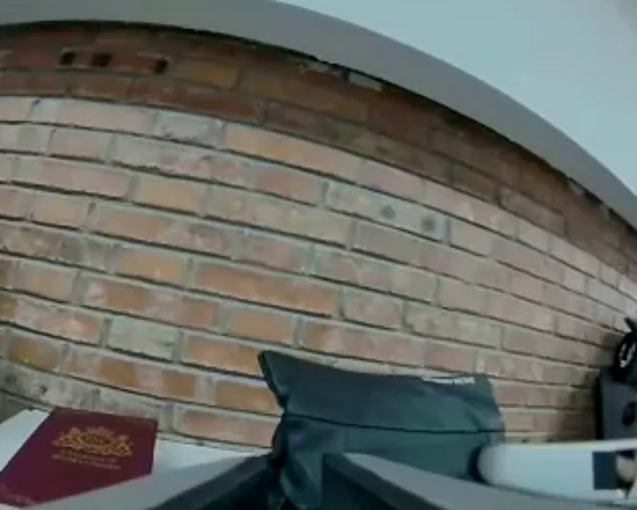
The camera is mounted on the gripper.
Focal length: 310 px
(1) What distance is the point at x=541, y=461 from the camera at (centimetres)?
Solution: 12.0
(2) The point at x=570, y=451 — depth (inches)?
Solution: 4.5
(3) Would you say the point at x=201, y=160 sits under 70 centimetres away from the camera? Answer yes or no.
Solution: Yes
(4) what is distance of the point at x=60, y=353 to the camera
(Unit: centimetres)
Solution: 38.3
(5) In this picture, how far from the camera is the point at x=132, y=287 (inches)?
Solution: 16.9
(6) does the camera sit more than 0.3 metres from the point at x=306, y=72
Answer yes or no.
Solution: Yes
